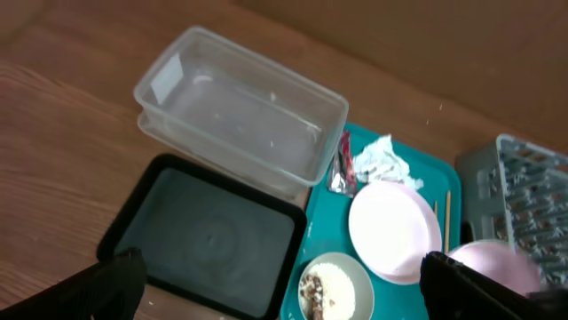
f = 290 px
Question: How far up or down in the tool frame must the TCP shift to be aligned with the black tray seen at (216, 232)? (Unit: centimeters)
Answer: Down by 23.9 cm.

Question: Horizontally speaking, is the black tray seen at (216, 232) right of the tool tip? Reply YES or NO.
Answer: NO

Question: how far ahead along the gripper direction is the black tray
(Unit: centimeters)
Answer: About 29.9 cm.

